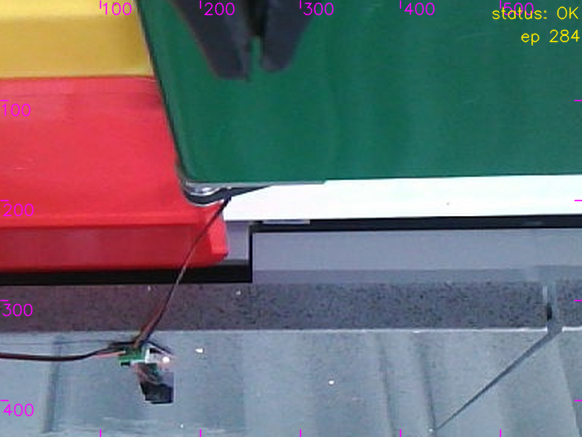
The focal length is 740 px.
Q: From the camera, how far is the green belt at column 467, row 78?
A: 315 millimetres
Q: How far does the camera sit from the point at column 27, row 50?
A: 360 millimetres
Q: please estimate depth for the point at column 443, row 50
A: 298 millimetres
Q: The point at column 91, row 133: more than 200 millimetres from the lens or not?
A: yes
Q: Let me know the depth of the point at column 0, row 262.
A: 565 millimetres
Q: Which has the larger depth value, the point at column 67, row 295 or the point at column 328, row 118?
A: the point at column 67, row 295
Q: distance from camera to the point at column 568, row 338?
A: 578 millimetres
